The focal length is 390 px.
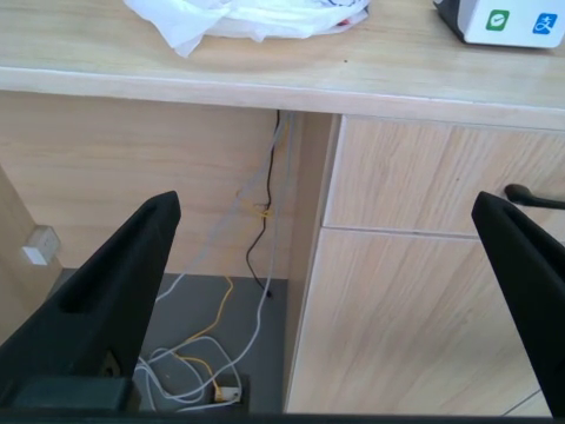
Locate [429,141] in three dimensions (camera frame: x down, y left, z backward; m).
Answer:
(-0.057, -0.120, -0.310)

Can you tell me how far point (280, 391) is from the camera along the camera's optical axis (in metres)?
1.058

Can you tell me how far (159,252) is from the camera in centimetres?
11.3

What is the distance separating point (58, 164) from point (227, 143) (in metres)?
0.447

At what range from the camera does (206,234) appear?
1.151 m

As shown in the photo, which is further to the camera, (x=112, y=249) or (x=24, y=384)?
(x=112, y=249)

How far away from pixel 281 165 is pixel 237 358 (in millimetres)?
577

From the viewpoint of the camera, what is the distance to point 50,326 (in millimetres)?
75

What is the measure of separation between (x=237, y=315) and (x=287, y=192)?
0.440m

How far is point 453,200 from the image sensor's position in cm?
36.3

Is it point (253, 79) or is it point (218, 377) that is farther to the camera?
point (218, 377)

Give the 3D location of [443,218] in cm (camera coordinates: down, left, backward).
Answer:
(0.7, -16.3, -38.4)

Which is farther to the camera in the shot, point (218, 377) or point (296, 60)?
point (218, 377)

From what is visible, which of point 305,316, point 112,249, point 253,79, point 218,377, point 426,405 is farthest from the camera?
point 218,377

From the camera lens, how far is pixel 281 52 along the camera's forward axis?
1.043ft

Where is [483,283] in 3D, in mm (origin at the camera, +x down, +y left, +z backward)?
(91, -254, -474)

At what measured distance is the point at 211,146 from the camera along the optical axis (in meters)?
0.922

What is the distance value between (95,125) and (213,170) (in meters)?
0.282

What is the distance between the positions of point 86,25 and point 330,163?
249mm

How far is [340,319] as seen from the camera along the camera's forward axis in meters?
0.542

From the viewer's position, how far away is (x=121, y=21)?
35.8 centimetres

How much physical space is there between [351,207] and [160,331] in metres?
0.958

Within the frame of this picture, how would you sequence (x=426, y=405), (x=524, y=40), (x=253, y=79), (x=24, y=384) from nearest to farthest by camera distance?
(x=24, y=384)
(x=253, y=79)
(x=524, y=40)
(x=426, y=405)
